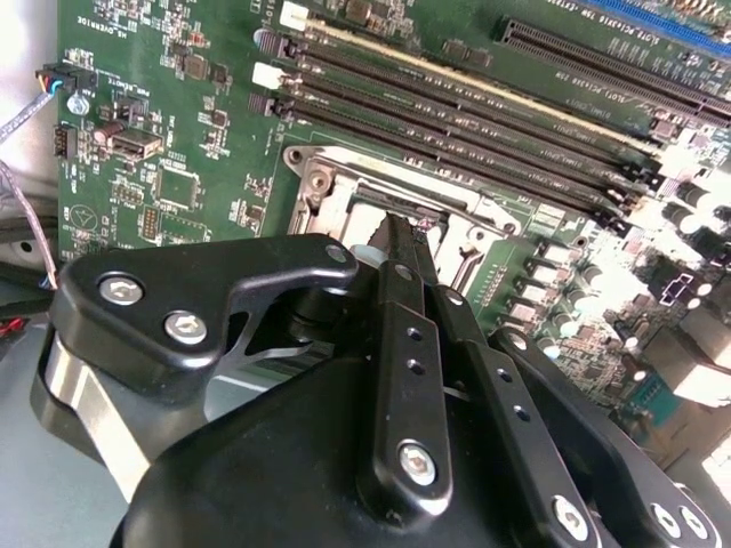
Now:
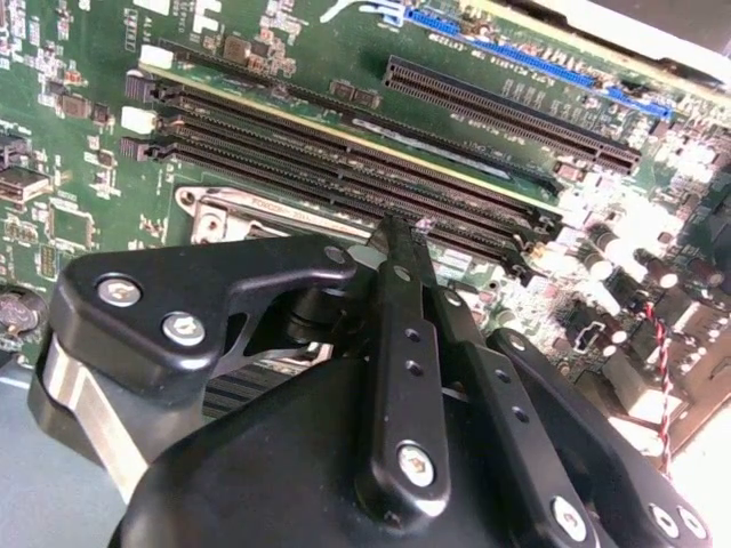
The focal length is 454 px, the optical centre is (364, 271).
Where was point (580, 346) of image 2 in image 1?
[666, 299]
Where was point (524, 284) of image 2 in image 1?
[622, 236]
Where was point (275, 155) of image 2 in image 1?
[387, 113]
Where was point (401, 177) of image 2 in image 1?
[504, 135]
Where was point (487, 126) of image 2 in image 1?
[590, 84]
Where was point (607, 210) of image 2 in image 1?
[697, 166]
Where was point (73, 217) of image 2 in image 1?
[180, 177]
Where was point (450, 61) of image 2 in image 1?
[561, 20]
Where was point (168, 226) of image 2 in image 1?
[272, 186]
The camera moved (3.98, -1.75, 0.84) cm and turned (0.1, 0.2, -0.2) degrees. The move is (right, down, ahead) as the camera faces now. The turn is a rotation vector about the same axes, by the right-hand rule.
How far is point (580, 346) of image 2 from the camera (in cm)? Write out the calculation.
Match in image 1: (666, 299)
Lens distortion: small
Corrected for the turn = (666, 299) rotated by (-0.1, -0.2, 0.2) degrees = (664, 301)
Parallax in x = 664 - 580 = 84 px
Pixels from centre = 664 - 364 = 300 px
Depth = (focal length * move right - pixels from centre * move ahead) / parallax = (454 * 3.98 - 300 * 0.84) / 84 = (1806.92 - 252) / 84 = 1554.92 / 84 = 18.5 cm
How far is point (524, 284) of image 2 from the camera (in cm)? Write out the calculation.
Match in image 1: (622, 236)
Lens distortion: small
Corrected for the turn = (622, 236) rotated by (-0.1, -0.2, 0.2) degrees = (620, 238)
Parallax in x = 620 - 524 = 96 px
Pixels from centre = 620 - 364 = 256 px
Depth = (focal length * move right - pixels from centre * move ahead) / parallax = (454 * 3.98 - 256 * 0.84) / 96 = (1806.92 - 215.04) / 96 = 1591.88 / 96 = 16.6 cm
